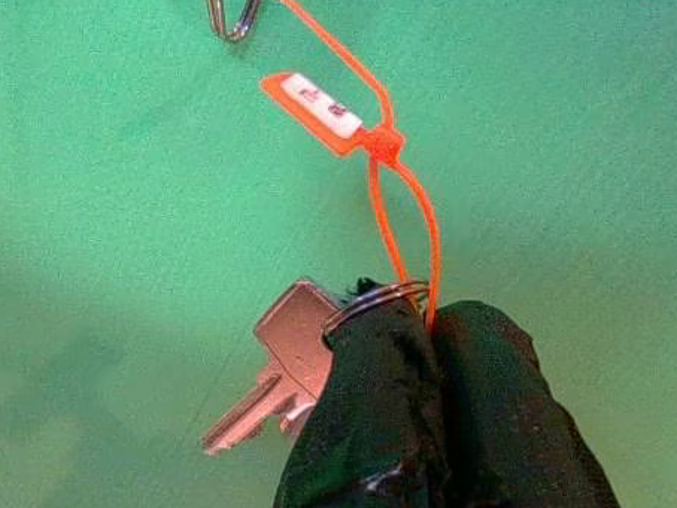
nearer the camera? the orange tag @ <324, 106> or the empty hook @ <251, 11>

The orange tag

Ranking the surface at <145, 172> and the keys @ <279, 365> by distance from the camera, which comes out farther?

The surface at <145, 172>

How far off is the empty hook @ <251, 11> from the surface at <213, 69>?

~0.018 meters

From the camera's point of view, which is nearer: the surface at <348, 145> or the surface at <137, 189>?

The surface at <348, 145>

